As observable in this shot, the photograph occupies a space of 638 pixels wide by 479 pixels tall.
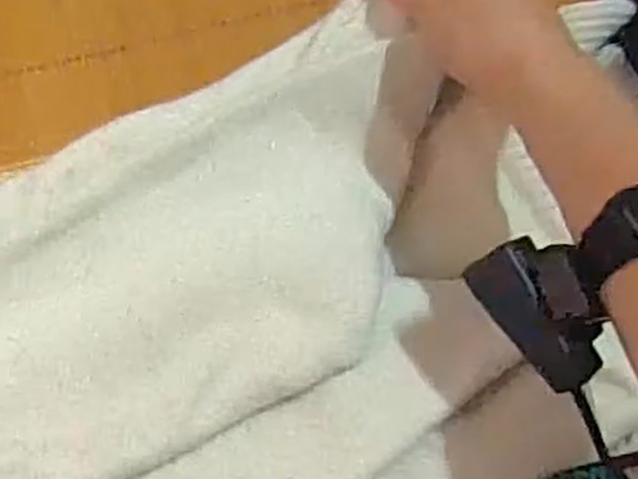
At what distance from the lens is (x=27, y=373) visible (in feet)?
1.309

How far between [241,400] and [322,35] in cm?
22.1

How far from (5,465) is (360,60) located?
0.929 ft

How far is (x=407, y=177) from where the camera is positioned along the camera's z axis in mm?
502

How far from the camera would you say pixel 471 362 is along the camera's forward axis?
17.18 inches

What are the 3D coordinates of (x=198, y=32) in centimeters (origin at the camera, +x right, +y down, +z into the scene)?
(-7.9, -12.6, 54.9)

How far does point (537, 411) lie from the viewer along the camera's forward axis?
0.436 m

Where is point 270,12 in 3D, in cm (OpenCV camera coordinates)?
(-3.4, -13.9, 55.4)

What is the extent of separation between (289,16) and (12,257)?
23.6 cm

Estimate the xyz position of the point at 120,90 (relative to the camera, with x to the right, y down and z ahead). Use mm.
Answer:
(-125, -90, 529)

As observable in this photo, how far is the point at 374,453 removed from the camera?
1.391 ft

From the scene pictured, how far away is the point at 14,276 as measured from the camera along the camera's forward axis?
1.380ft

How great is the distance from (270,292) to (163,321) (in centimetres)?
5.5

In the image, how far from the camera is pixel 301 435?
41.8 centimetres

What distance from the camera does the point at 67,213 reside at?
17.16 inches

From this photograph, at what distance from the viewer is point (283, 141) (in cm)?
46.3

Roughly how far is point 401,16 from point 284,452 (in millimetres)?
249
